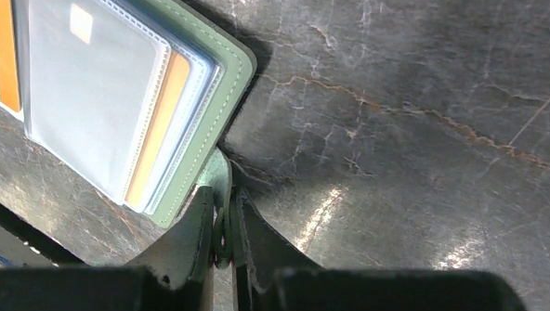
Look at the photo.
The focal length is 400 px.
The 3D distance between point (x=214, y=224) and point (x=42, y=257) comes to ten inches.
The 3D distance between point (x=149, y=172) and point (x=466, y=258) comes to four inches.
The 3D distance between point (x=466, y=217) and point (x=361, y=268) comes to two inches.
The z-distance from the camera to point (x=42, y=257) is eleven inches.
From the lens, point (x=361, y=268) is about six inches away.
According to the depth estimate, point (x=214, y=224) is four inches from the camera.
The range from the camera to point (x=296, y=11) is four inches.
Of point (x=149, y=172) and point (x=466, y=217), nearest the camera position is point (x=466, y=217).
